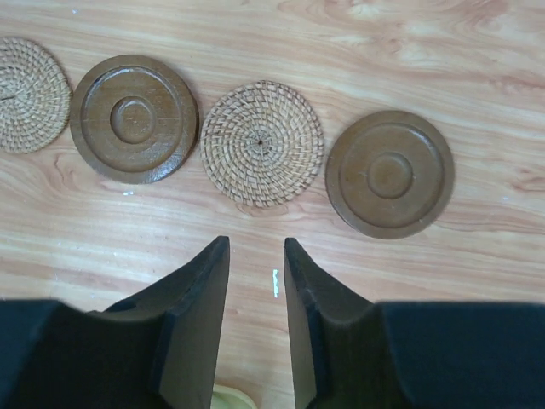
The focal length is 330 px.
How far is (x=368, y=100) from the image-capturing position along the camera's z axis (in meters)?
0.287

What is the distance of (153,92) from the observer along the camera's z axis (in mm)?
280

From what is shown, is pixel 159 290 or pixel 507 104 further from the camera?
pixel 507 104

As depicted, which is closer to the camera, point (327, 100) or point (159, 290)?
point (159, 290)

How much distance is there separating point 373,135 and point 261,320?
0.194 metres

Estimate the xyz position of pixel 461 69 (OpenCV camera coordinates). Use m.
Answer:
(0.165, -0.115, 0.283)

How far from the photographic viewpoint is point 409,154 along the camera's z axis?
0.282 metres

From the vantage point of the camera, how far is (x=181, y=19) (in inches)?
11.15

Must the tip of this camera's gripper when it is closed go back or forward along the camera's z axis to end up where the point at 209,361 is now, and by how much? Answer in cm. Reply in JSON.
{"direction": "back", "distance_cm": 4.9}

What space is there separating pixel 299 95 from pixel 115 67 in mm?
158

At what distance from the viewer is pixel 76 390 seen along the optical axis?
0.038 m

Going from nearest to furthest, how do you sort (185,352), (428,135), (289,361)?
(185,352)
(428,135)
(289,361)

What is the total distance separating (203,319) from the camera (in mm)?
90

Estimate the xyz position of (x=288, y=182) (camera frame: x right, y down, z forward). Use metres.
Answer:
(0.016, -0.017, 0.289)

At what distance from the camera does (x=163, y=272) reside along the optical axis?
30.4 cm

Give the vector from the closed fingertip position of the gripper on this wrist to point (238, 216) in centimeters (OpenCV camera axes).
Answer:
(-2.2, -0.7, 14.8)

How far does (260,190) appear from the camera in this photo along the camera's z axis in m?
0.290

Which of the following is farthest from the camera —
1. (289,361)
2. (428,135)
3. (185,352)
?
(289,361)

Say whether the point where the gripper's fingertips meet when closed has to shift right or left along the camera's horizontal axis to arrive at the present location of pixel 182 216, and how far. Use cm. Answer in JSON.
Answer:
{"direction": "left", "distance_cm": 7.2}

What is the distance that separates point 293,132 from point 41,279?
27.0cm

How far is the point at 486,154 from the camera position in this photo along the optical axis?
0.289m

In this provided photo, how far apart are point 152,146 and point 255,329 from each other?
18.9 centimetres

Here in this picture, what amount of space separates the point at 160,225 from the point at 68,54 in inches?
6.67

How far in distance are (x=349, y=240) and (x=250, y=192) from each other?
9.8cm

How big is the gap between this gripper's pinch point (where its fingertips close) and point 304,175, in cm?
15.0

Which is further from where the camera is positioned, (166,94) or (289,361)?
(289,361)

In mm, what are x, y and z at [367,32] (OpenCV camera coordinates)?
(83, -145, 282)
